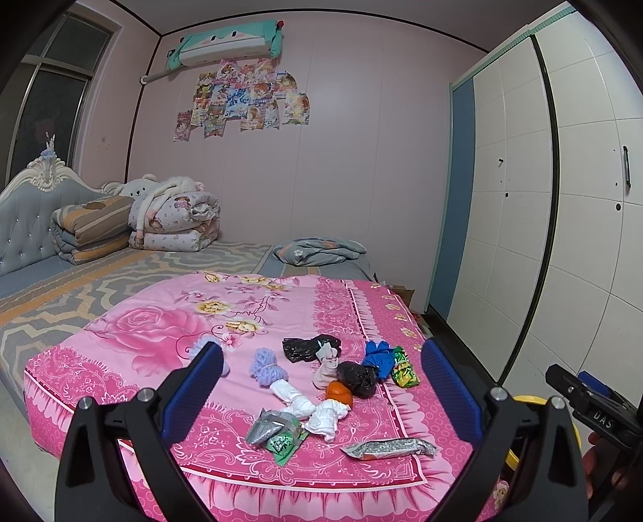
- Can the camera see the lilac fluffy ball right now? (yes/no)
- Yes.
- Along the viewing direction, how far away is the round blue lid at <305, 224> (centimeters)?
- This image doesn't seem to have a round blue lid in it.
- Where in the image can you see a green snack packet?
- <404, 368>
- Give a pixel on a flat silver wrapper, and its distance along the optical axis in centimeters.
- <388, 447>, 25.7 cm
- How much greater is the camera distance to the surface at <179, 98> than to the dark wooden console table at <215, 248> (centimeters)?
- I can't spot any dark wooden console table.
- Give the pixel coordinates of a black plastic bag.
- <357, 378>
